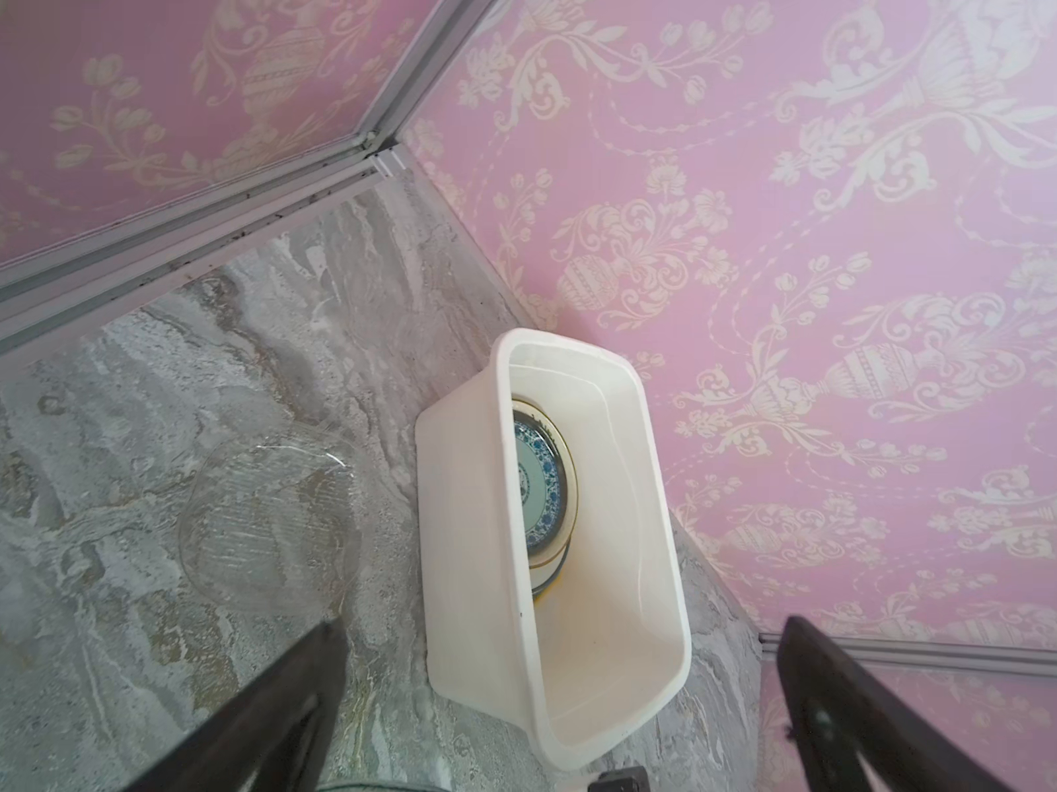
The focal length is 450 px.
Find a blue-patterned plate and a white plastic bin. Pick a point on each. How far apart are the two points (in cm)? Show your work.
Blue-patterned plate: at (543, 460), depth ~ 55.3 cm
White plastic bin: at (574, 666), depth ~ 49.3 cm
Gap in the image plane ~ 20.8 cm
Depth gap = 55.3 - 49.3 = 6.0 cm
Total distance = sqrt(gap in the image plane**2 + depth gap**2) = sqrt(20.8**2 + 6.0**2) = 21.6 cm
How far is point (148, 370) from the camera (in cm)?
34.8
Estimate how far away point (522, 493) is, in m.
0.519
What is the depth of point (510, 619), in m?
0.339
